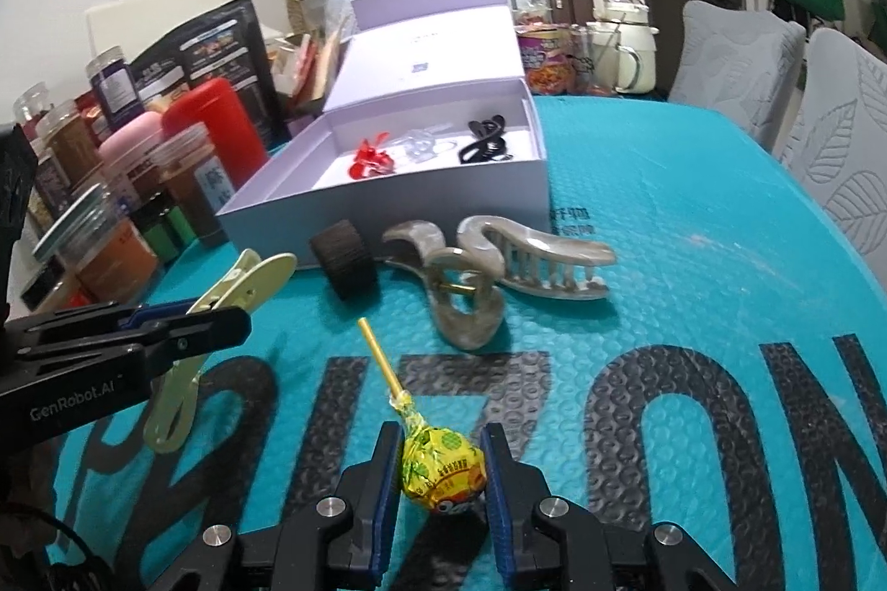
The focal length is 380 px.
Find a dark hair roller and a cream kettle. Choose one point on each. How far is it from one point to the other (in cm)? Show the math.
Dark hair roller: at (345, 257), depth ≈ 19.6 cm
Cream kettle: at (621, 34), depth ≈ 35.4 cm
Difference across the image ≈ 46.5 cm
Depth difference = 35.4 - 19.6 = 15.8 cm
Straight-line distance = sqrt(difference across the image^2 + depth difference^2) = sqrt(46.5^2 + 15.8^2) = 49.1 cm
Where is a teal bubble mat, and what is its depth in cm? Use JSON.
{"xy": [699, 220], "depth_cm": 20.9}
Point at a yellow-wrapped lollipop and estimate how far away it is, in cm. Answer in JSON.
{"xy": [445, 468], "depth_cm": 9.8}
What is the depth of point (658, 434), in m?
0.131
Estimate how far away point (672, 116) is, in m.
0.322
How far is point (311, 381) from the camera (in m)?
0.184
